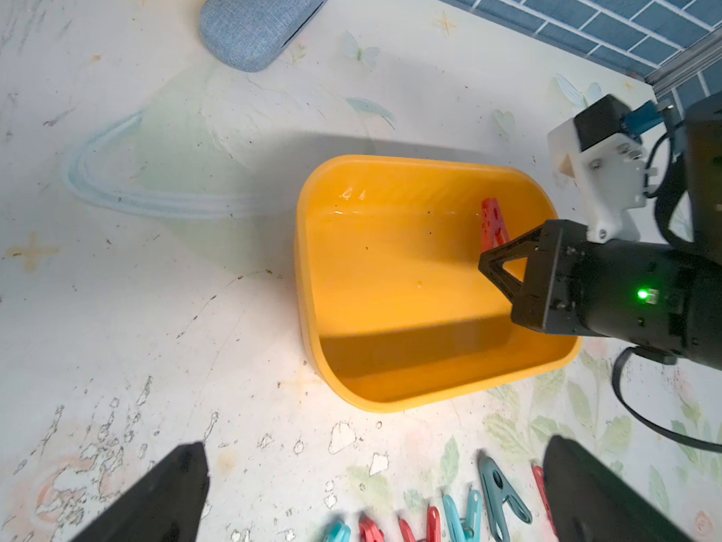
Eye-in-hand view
Say whether I should move up or down, in my camera's view, to point at the grey-blue fabric case at (x=254, y=13). Answer: Up
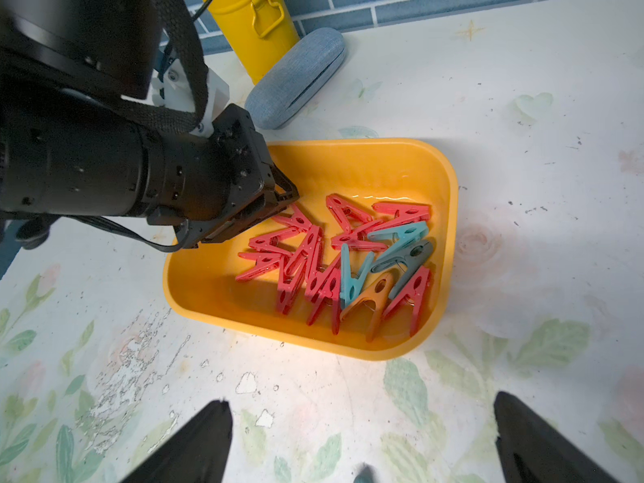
Say whether I should move up or down, in my camera's view, to point at the shallow yellow-orange plastic storage box at (x=376, y=169). Answer: Up
